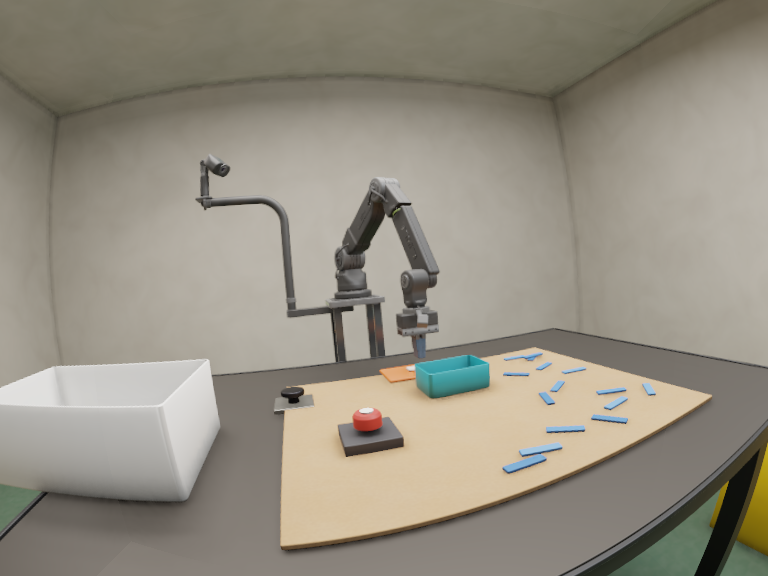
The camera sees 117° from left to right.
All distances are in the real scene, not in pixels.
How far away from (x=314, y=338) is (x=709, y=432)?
2.858m

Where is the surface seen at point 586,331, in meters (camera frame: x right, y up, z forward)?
(2.144, -0.461, 3.555)

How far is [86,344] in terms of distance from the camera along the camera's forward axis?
2.545 m

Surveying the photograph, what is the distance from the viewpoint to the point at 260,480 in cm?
45.9

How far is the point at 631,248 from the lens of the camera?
285.5 cm

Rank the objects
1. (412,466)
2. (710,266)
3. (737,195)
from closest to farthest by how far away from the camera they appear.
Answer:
(412,466) < (737,195) < (710,266)

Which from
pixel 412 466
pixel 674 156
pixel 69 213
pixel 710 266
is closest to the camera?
pixel 412 466

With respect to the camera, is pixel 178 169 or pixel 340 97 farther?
pixel 340 97

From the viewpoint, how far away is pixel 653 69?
217.4 cm

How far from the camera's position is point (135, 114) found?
2587mm

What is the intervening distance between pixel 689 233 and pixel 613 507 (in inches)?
115.26

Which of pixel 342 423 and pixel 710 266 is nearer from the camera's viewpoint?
pixel 342 423

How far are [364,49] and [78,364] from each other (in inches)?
144.21

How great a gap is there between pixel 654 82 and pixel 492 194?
1876 millimetres

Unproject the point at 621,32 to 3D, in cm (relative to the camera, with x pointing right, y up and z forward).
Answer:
(193.2, 207.9, 211.2)

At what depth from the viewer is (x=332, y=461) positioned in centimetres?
49.7

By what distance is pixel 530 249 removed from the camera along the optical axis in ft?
11.434

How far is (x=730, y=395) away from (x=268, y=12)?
9.468 feet

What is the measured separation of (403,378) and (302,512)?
1.713ft

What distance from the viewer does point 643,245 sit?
2.710 metres

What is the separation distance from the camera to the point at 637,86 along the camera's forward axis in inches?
94.42

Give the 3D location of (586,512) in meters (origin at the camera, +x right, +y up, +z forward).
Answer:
(0.219, -0.243, 0.313)

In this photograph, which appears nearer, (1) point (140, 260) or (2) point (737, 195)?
(2) point (737, 195)
